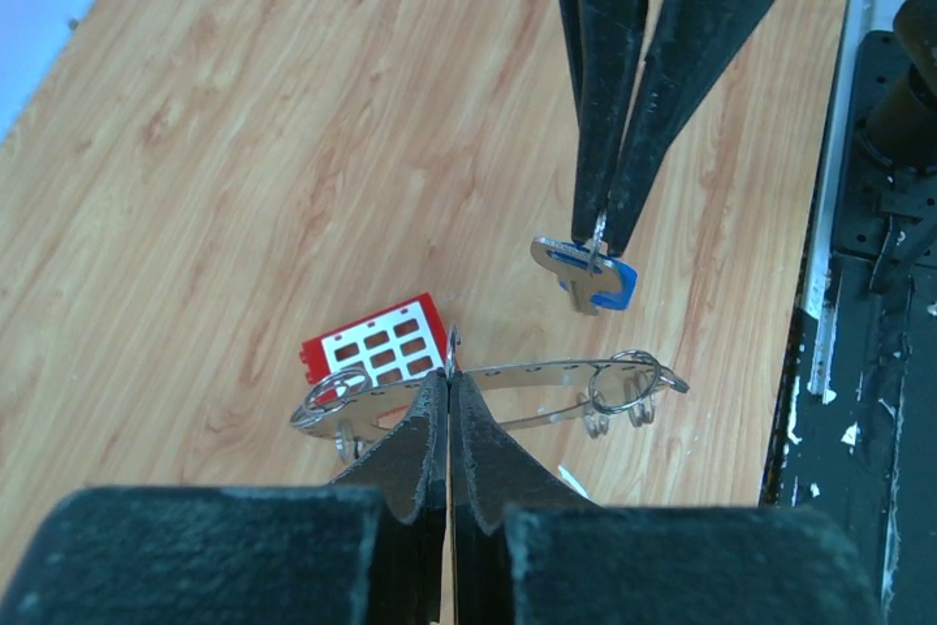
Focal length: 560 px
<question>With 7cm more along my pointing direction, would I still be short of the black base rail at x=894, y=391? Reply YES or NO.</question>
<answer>YES</answer>
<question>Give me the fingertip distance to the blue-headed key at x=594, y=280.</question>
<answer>0.046m</answer>
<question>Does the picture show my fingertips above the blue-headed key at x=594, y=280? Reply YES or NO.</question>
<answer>NO</answer>
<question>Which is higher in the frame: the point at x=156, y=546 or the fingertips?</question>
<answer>the fingertips</answer>
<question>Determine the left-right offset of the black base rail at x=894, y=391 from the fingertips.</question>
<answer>0.287m to the right</answer>
